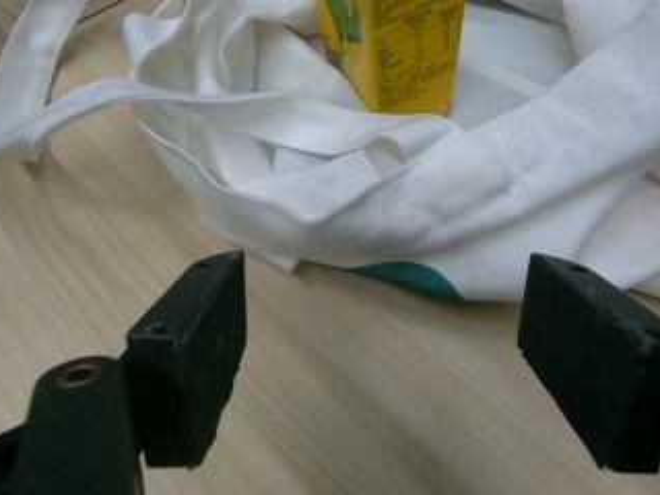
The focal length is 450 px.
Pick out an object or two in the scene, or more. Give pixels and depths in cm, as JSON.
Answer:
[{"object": "bag", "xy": [481, 196], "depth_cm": 14.9}]

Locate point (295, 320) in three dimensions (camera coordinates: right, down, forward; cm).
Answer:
(-1.3, 2.8, 17.4)

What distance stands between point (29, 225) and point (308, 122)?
135mm

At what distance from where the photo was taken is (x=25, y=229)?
0.670 ft

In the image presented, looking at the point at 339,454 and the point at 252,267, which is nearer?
the point at 339,454

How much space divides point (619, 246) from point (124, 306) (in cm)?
19.2

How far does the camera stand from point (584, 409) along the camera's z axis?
7.7 centimetres

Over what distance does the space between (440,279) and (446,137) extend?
50 mm

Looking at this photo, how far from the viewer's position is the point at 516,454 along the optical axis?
5.64 inches

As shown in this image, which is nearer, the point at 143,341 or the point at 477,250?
the point at 143,341

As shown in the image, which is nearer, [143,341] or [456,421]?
[143,341]

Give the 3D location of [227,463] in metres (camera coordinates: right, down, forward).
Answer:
(-0.033, 0.070, 0.145)

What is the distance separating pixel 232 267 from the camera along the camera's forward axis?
9.2cm

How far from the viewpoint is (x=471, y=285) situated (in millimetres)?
156

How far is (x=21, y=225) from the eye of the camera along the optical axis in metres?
0.20

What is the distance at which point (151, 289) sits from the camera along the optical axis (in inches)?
7.23

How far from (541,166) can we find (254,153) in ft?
0.37

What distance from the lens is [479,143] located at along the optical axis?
0.15 metres
